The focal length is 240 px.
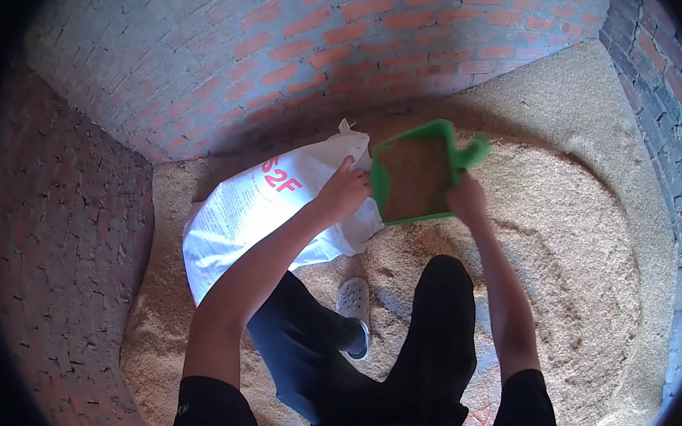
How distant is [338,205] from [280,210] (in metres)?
0.32

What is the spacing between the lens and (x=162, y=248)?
1065 mm

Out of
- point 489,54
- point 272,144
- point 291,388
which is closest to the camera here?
point 291,388

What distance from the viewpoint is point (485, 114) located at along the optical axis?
2.727 feet

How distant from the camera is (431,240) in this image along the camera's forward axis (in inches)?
31.23

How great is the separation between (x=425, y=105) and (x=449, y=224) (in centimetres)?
57.2

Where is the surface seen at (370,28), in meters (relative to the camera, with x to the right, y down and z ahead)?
(0.089, -0.598, 0.611)

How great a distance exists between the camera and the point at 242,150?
123.4 centimetres

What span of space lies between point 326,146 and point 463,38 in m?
0.67

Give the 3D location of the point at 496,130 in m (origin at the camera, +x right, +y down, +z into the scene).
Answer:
(0.639, -0.342, 0.807)

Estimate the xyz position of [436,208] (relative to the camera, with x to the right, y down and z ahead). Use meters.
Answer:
(0.243, -0.011, 0.582)

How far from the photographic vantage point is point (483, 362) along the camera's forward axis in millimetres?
606

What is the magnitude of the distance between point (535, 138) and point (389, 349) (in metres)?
1.00

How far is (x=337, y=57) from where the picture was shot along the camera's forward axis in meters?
0.73

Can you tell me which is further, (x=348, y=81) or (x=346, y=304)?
(x=348, y=81)

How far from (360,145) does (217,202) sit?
546mm

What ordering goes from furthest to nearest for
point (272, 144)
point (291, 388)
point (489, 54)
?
point (272, 144)
point (489, 54)
point (291, 388)

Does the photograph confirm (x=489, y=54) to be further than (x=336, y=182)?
Yes

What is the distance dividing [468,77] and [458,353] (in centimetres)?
103.3

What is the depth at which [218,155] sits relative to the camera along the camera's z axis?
1.24m

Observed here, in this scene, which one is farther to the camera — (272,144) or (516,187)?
(272,144)

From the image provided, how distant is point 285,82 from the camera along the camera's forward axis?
819 mm

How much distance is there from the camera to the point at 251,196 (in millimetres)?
674
